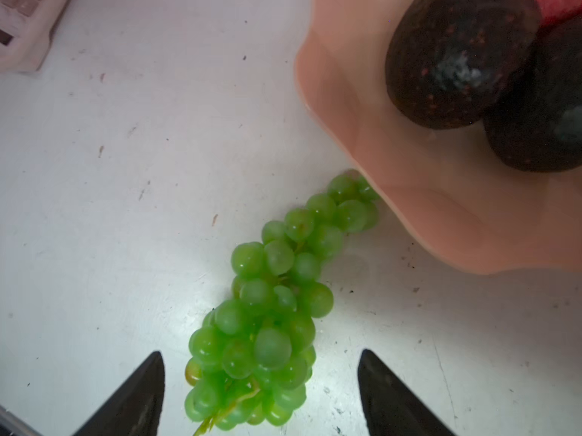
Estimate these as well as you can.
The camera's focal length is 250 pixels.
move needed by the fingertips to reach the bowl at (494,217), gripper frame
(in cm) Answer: Right by 12.4 cm, up by 2.9 cm and forward by 5.5 cm.
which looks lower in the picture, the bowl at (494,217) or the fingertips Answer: The fingertips.
